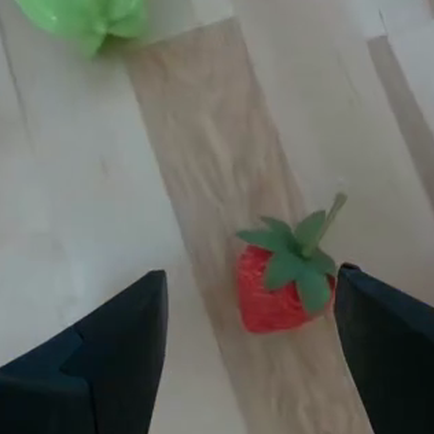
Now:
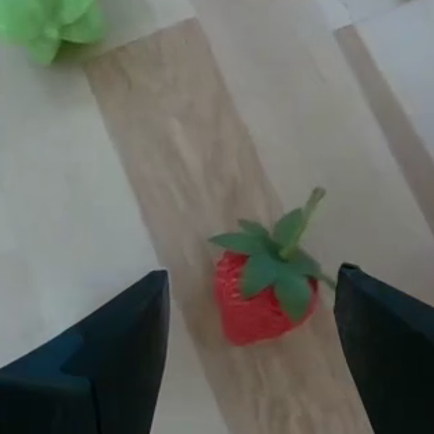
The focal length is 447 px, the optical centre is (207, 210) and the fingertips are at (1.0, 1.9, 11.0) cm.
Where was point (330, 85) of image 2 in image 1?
[359, 93]
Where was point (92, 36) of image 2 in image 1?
[136, 31]
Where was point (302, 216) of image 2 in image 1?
[325, 219]
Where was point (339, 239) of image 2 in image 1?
[357, 240]
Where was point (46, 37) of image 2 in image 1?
[94, 31]
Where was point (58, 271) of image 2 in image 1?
[88, 252]
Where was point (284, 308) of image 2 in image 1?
[303, 302]
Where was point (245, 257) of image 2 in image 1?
[269, 253]
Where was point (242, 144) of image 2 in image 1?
[270, 142]
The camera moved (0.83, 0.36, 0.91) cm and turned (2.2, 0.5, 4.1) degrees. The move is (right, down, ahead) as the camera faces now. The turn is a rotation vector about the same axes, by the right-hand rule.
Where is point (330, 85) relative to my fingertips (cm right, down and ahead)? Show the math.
Same point in image 1: (359, 93)
Lens distortion: small
Without the rotation = (359, 93) rotated by (-2.2, -0.5, -4.1) degrees = (345, 101)
Disparity in y = 101 − 85 = 16 px
Pixels from centre = 101 − 210 = -109 px
Depth = (focal length × move down − pixels from centre × move ahead) / disparity = (447 × 0.36 − (-109) × 0.91) / 16 = (160.92 − (-99.19)) / 16 = 260.11 / 16 = 16.3 cm
Right of the camera = (x − centre x) × depth / focal length = (330 − 207) × 16.3 / 447 = 4.5 cm
Down from the camera = (y − centre y) × depth / focal length = (85 − 210) × 16.3 / 447 = -4.6 cm
Offset = (right, down, depth) − fingertips = (4.5, -4.6, 16.3) − (1.0, 1.9, 11.0) = (3.5, -6.5, 5.3) cm
Between the fingers? no
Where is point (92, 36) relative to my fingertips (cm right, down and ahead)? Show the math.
Same point in image 1: (136, 31)
Lens distortion: small
Without the rotation = (136, 31) rotated by (-2.2, -0.5, -4.1) degrees = (121, 56)
Disparity in x = 121 − 92 = 29 px
Pixels from centre = 121 − 207 = -86 px
Depth = (focal length × move right − pixels from centre × move ahead) / disparity = (447 × 0.83 − (-86) × 0.91) / 29 = (371.01 − (-78.26)) / 29 = 449.27 / 29 = 15.5 cm
Right of the camera = (x − centre x) × depth / focal length = (92 − 207) × 15.5 / 447 = -4.0 cm
Down from the camera = (y − centre y) × depth / focal length = (36 − 210) × 15.5 / 447 = -6.0 cm
Offset = (right, down, depth) − fingertips = (-4.0, -6.0, 15.5) − (1.0, 1.9, 11.0) = (-5.0, -7.9, 4.5) cm
Between the fingers? no
